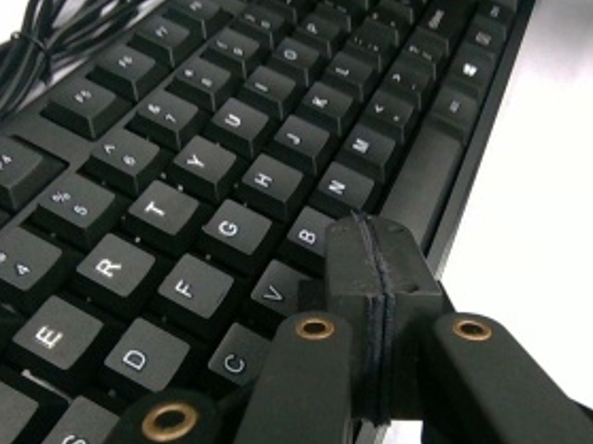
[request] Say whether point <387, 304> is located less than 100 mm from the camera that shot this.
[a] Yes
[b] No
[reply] [a]
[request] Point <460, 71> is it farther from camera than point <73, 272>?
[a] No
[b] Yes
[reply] [b]
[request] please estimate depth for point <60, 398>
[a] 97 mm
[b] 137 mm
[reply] [a]
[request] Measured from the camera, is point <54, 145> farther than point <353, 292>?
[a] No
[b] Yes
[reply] [b]
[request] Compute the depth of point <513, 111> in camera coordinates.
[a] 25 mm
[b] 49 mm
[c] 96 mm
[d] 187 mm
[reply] [d]
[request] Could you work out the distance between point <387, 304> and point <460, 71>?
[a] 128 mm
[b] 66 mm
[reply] [a]
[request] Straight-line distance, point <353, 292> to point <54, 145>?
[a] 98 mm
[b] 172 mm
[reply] [a]
